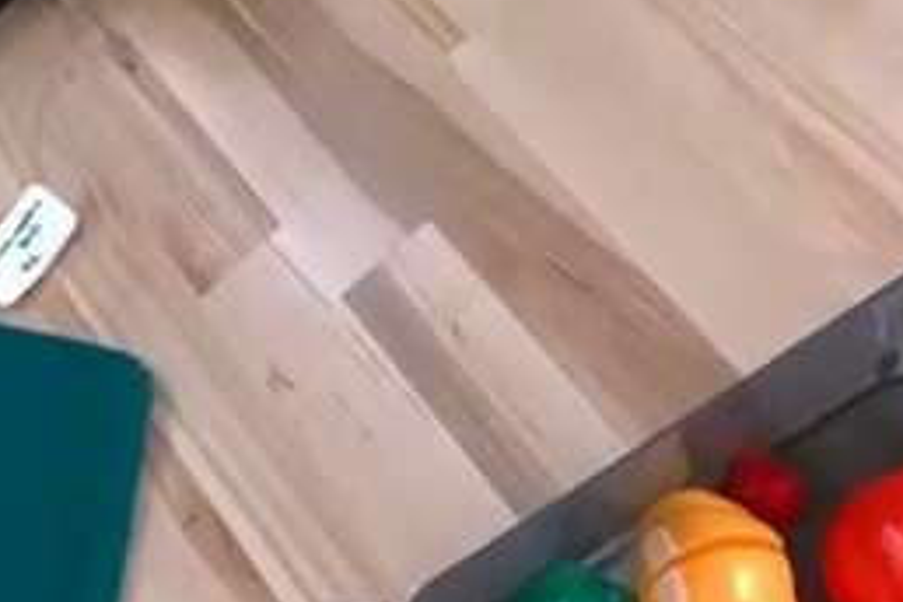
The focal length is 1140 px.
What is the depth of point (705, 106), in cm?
39.9
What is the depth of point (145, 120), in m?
0.481
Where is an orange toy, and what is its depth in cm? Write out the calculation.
Pixel: (712, 579)
Edge pixels: (638, 600), (796, 600)
Span in pixels = 796 - 638 = 158 px
Real span: about 4.3 cm
Distance = focal length * real span / span in pixels = 1140 * 4.3 / 158 = 31.0 cm
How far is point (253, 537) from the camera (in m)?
0.431
